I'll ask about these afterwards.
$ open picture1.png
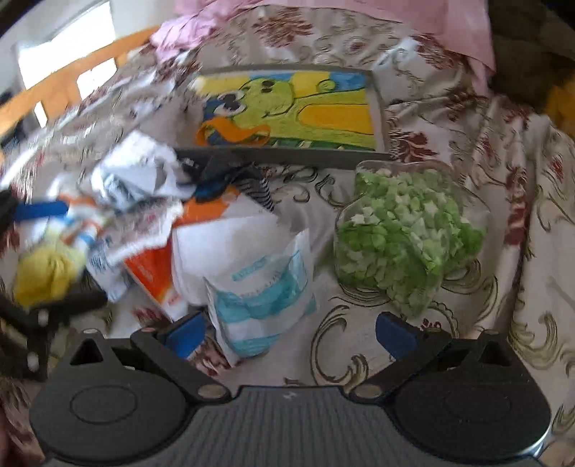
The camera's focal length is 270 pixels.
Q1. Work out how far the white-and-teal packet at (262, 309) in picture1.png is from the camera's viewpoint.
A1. 17.6 cm

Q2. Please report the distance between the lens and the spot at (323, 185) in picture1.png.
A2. 31.2 cm

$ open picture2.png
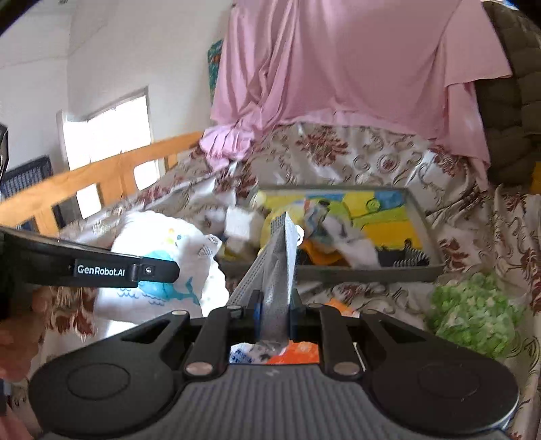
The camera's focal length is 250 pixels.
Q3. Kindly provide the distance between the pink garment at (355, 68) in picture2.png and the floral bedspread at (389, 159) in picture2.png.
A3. 51.9 cm

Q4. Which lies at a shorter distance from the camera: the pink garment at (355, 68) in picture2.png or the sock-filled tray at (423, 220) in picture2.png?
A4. The sock-filled tray

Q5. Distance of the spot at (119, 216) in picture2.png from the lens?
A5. 42.0 cm

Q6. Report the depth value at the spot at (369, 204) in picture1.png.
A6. 21.8 cm

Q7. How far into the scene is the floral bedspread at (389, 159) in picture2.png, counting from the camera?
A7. 58.2 cm

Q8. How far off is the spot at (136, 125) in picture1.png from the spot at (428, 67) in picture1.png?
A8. 56.5 cm

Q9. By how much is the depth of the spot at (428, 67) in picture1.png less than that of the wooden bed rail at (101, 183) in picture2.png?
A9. 8.5 cm

